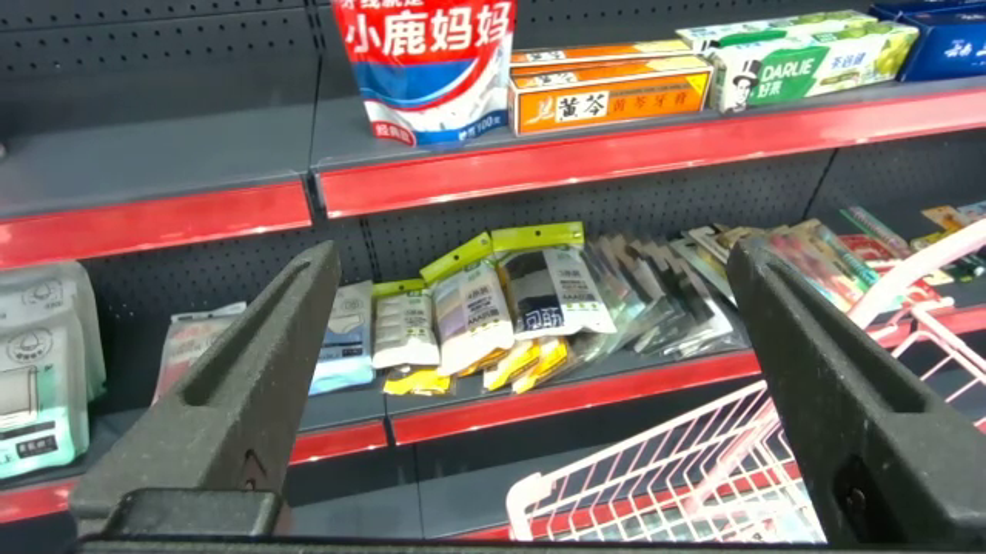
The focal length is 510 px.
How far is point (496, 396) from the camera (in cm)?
74.5
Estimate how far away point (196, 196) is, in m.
0.421
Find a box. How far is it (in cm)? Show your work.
Position in the image: (655, 86)
Endpoints: (508, 107), (708, 81)
Size in pixels = sqrt((708 - 508)^2 + (107 - 81)^2) = 202 px
Real size: about 18.9 cm
Distance = focal length * real size / size in pixels = 510 * 18.9 / 202 = 47.7 cm
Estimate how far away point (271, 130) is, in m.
0.497
